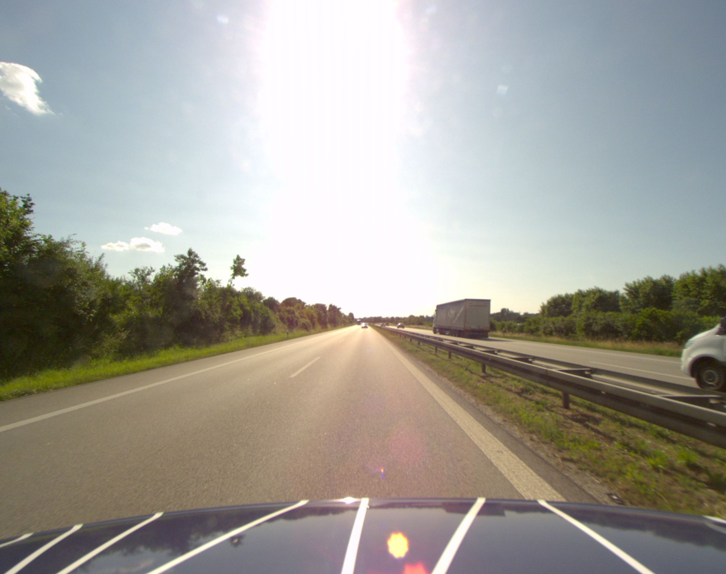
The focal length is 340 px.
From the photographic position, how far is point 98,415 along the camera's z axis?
262 inches

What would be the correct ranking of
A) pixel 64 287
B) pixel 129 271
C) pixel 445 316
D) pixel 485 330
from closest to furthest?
pixel 64 287
pixel 129 271
pixel 485 330
pixel 445 316

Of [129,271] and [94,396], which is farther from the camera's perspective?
[129,271]

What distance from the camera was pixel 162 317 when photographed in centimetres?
2361

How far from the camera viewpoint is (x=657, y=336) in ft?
93.6

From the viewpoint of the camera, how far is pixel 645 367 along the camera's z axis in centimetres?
1228

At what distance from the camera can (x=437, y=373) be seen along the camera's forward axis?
10.2m

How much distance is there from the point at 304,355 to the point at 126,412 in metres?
11.3

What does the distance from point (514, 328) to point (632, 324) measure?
25.9 metres

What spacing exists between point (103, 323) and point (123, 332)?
4.67 feet

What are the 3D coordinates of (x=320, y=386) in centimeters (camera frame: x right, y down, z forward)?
(-112, 266, 887)

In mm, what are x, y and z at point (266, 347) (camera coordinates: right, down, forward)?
(-7019, 4508, 24711)

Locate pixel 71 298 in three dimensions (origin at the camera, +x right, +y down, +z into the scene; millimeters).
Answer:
(-11173, 497, 13265)

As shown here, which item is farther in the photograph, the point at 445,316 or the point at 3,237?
the point at 445,316

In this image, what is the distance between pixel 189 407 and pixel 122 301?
46.5 feet

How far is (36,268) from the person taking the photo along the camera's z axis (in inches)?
491

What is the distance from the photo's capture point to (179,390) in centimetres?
892

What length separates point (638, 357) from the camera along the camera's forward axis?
1604 centimetres

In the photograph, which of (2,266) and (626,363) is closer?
(2,266)

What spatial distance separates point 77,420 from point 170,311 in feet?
63.9

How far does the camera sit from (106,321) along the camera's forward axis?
16991mm

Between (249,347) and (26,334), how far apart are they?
43.6ft

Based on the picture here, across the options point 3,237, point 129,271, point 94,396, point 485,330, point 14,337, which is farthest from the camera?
point 485,330
